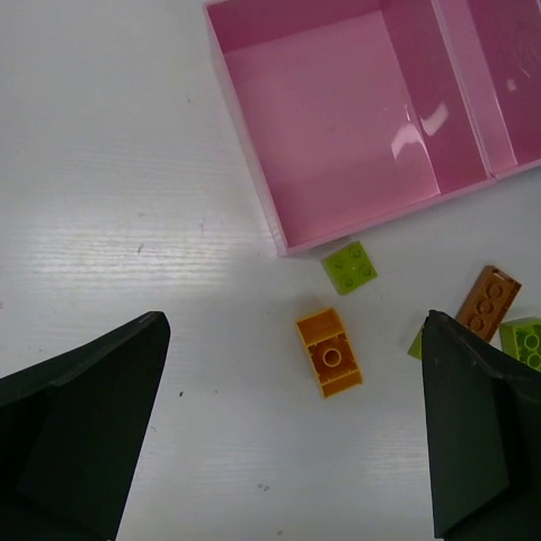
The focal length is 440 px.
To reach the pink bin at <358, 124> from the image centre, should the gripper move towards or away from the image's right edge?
towards
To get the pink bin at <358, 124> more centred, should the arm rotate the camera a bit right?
yes
